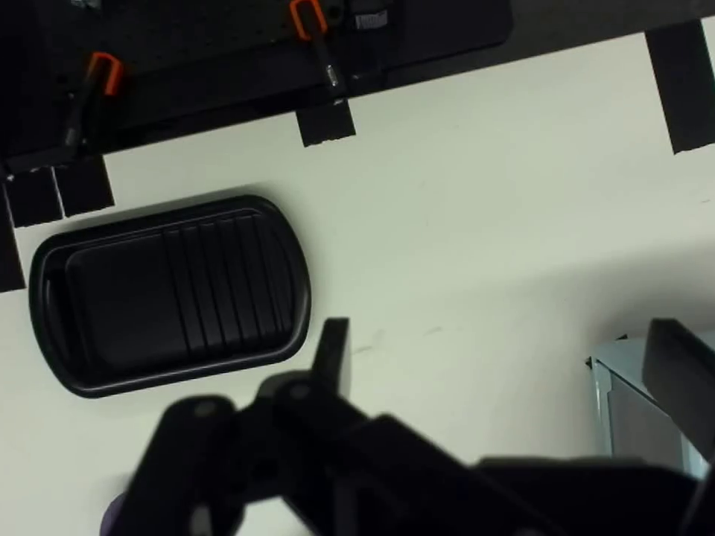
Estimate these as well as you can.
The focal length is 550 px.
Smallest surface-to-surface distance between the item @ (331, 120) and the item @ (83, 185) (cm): 18.9cm
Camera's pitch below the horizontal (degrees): 83°
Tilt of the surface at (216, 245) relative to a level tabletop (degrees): 0°
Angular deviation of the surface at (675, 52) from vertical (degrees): 90°
